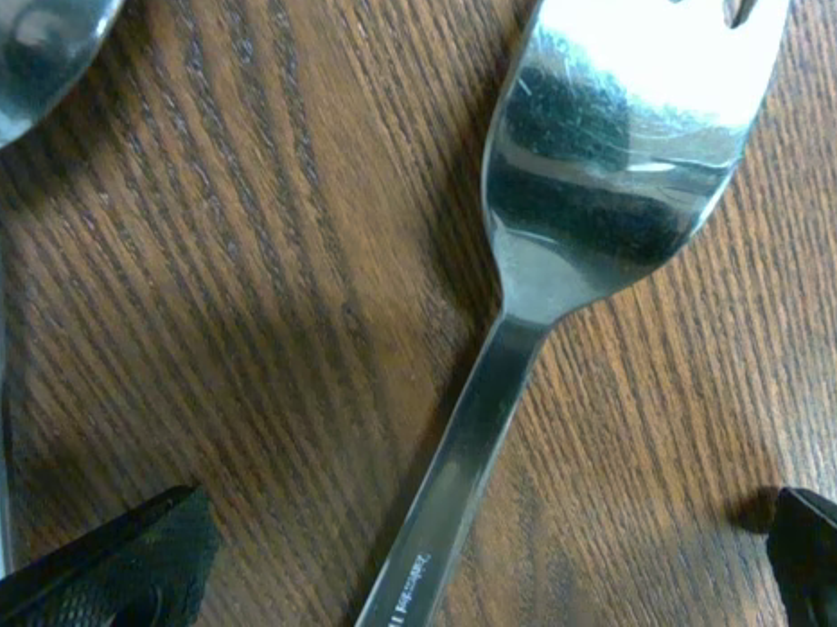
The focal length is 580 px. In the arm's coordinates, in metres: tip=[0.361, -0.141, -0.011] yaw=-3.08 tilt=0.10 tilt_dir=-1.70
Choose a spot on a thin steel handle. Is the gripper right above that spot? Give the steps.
Thin steel handle: pixel (440, 518)
Where the gripper would land: (483, 506)
Offset right in the image: about -0.007 m
Offset up in the image: about -0.003 m
Image right, in the arm's axes = (cos(yaw), sin(yaw)) = (cos(-3.08), sin(-3.08)) = (-0.998, -0.062)
Image up, in the arm's axes = (-sin(yaw), cos(yaw)) = (0.062, -0.998)
Move = offset right * image right + offset up * image up = -0.007 * (-0.998, -0.062) + (-0.003) * (0.062, -0.998) = (0.007, 0.003) m
New position = tip + move = (0.361, -0.141) + (0.007, 0.003) = (0.368, -0.138) m
Distance to move = sqrt(0.007^2 + 0.003^2) = 0.008 m
Lined up (within 0.02 m)? 0.008 < 0.02, so yes
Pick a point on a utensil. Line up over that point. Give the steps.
Utensil: pixel (643, 63)
Where the gripper would land: (483, 506)
Offset right in the image: about 0.018 m
Offset up in the image: about 0.068 m
Image right, in the arm's axes = (cos(yaw), sin(yaw)) = (cos(-3.08), sin(-3.08)) = (-0.998, -0.062)
Image up, in the arm's axes = (-sin(yaw), cos(yaw)) = (0.062, -0.998)
Move = offset right * image right + offset up * image up = 0.018 * (-0.998, -0.062) + 0.068 * (0.062, -0.998) = (-0.014, -0.069) m
New position = tip + move = (0.361, -0.141) + (-0.014, -0.069) = (0.347, -0.210) m
Distance to move = sqrt((-0.014)^2 + (-0.069)^2) = 0.070 m
Lined up before moving (within 0.02 m)? 0.070 >= 0.02, so no
